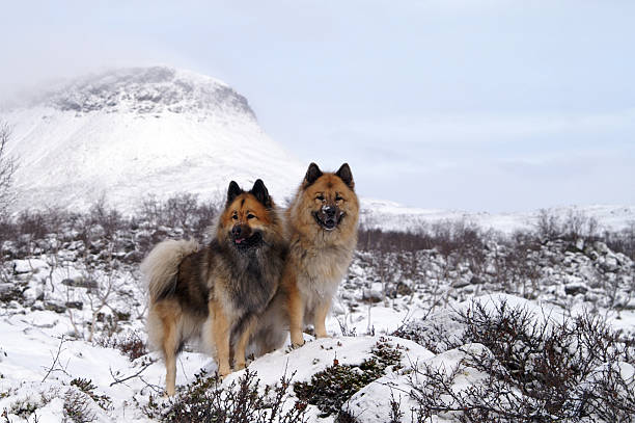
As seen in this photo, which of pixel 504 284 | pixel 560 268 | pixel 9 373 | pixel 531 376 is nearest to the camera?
pixel 531 376

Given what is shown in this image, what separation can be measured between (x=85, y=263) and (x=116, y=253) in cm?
446

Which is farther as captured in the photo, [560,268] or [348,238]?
[560,268]

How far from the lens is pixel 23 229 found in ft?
101

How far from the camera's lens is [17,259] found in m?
23.8

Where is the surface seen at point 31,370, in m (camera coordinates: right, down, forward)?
(-3.33, 1.85, 5.20)

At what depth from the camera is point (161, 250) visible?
629 cm

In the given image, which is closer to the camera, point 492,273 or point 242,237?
point 242,237

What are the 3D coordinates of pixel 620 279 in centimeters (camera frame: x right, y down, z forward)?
(1758, 391, 2591)

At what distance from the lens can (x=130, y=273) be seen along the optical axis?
23.1 metres

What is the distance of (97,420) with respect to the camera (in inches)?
170

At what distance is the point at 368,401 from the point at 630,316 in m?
19.4

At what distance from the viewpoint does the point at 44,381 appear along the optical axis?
466 centimetres

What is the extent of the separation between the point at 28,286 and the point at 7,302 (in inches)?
55.9

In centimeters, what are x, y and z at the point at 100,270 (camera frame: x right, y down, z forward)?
(-1127, 307, 2319)

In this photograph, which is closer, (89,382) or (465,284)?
(89,382)

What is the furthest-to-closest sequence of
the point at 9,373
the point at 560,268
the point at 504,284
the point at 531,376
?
1. the point at 560,268
2. the point at 504,284
3. the point at 9,373
4. the point at 531,376

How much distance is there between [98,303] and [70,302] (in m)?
1.11

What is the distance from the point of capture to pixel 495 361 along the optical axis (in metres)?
4.00

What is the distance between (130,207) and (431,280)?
5413 cm

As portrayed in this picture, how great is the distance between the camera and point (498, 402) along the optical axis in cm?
327

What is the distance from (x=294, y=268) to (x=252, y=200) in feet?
3.39

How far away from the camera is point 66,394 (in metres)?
4.37
